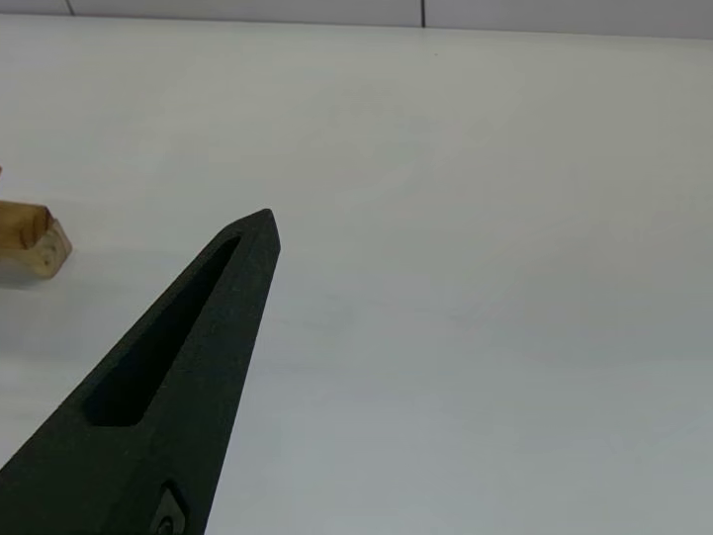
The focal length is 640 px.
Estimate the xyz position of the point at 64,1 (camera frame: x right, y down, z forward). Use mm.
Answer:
(-313, -291, 750)

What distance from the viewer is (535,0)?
63.4 centimetres

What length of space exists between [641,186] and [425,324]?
224 mm

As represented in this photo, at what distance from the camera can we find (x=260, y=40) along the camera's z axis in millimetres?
717

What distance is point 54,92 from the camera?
2.179 feet

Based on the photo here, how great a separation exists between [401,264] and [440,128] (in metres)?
0.176

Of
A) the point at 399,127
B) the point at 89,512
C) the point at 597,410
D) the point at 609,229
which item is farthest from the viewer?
the point at 399,127

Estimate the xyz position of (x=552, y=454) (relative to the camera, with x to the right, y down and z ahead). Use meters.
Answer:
(0.105, 0.100, 0.330)

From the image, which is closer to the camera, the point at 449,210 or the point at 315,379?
the point at 315,379

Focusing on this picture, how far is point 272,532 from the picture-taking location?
0.322 meters

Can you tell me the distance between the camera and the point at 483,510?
0.314 m

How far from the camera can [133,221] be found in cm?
51.0

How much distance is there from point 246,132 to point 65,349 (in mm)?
249

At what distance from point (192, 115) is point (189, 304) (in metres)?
0.546

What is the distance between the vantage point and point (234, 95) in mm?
636

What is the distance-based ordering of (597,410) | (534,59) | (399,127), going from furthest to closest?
(534,59)
(399,127)
(597,410)

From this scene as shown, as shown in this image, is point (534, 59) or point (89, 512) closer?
point (89, 512)

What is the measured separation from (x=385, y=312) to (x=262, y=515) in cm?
14.4

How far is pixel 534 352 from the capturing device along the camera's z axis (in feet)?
1.244

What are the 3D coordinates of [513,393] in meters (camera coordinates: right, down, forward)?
(0.091, 0.073, 0.360)

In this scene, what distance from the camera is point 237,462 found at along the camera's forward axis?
353mm

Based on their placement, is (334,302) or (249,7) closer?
(334,302)

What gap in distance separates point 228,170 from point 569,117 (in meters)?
0.303
